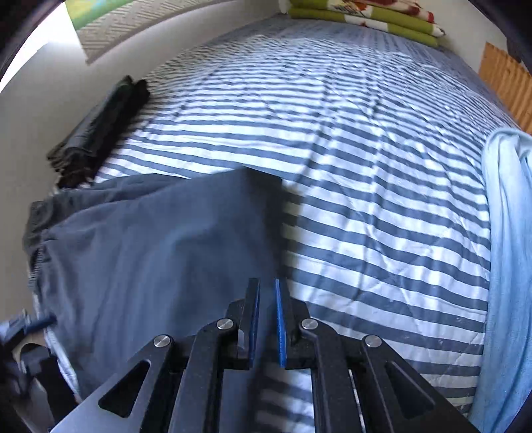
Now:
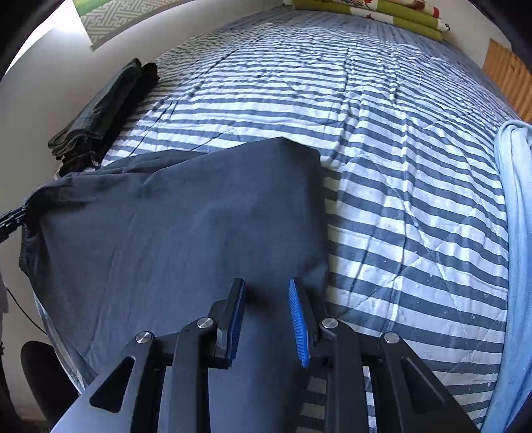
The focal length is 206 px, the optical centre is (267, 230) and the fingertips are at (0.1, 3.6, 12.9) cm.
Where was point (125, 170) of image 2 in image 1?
[113, 192]
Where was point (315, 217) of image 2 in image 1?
[269, 245]
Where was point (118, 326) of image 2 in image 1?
[111, 339]
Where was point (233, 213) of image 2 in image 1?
[201, 238]
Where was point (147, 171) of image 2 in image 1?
[131, 197]
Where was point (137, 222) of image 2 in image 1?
[122, 241]
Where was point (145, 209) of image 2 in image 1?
[128, 230]
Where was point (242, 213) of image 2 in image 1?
[209, 239]
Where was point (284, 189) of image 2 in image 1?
[244, 217]
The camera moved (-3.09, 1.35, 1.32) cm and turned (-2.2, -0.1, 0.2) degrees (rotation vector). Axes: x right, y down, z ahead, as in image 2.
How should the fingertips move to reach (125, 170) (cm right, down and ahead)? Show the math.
Same point in image 1: (113, 192)
Lens distortion: too large to triangulate
Depth: about 19.2 cm
Right of the camera: about -16.6 cm
Down from the camera: about -7.0 cm
From the fingertips = (right, down, depth) - fingertips = (-16.6, -7.0, 19.2) - (0.1, 3.6, 12.9) = (-16.7, -10.6, 6.3) cm
Between the fingers? no
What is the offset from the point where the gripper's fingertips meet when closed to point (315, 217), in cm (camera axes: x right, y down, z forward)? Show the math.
Same point in image 1: (269, 245)
Lens distortion: small
Corrected for the turn = (269, 245) rotated by (2.2, 0.1, -0.2) degrees = (269, 237)
Parallax in x = 269 - 315 = -46 px
Pixels from centre = 269 - 267 = 2 px
Depth = (focal length * move right - pixels from centre * move ahead) / parallax = (206 * (-3.09) - 2 * 1.32) / (-46) = (-636.54 - 2.64) / (-46) = -639.18 / (-46) = 13.9 cm
Right of the camera = (x - centre x) * depth / focal length = (315 - 267) * 13.9 / 206 = 3.2 cm
Down from the camera = (y - centre y) * depth / focal length = (217 - 230) * 13.9 / 206 = -0.9 cm
From the fingertips = (right, down, depth) - fingertips = (3.2, -0.9, 13.9) - (0.1, 3.6, 12.9) = (3.1, -4.5, 1.0) cm
Between the fingers? no
